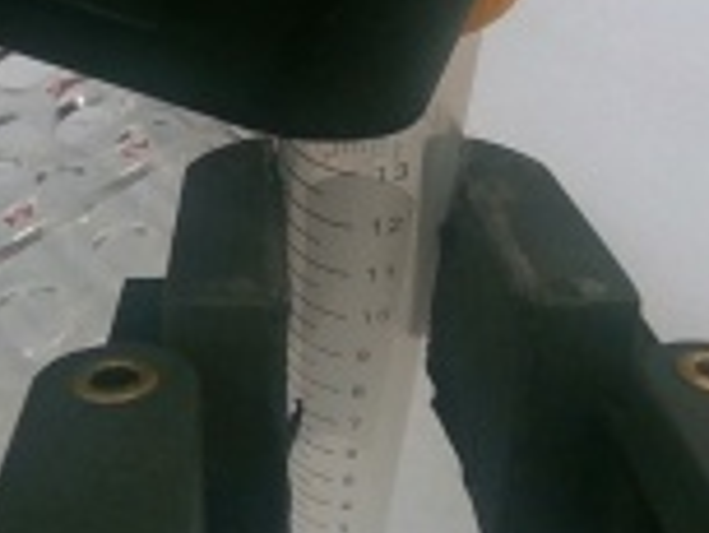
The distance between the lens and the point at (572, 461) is 7.8 centimetres.
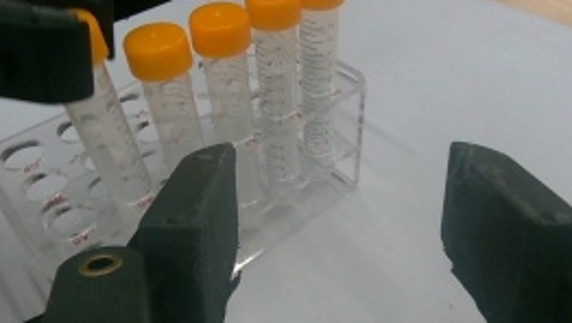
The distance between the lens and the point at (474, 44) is 37.4 centimetres.
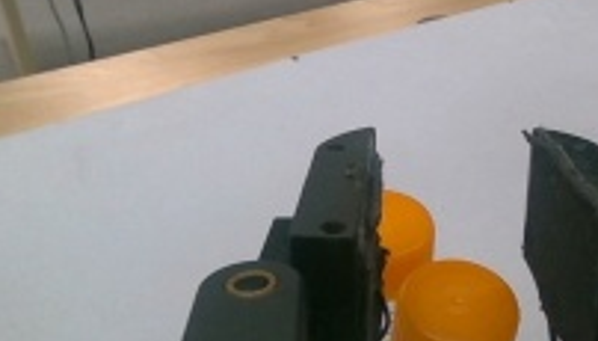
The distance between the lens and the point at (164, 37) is 202.6 centimetres.
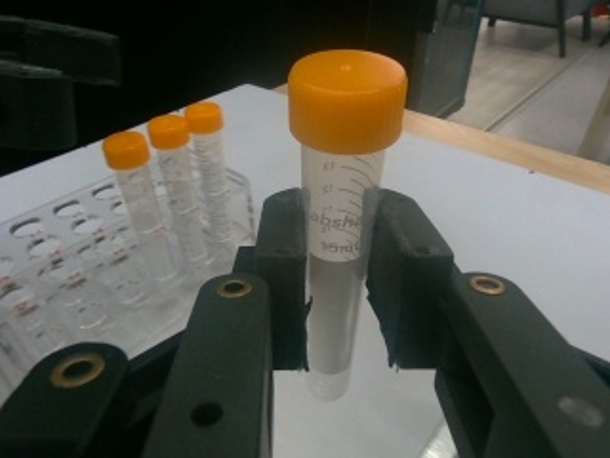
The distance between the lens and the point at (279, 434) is 20.9 centimetres.
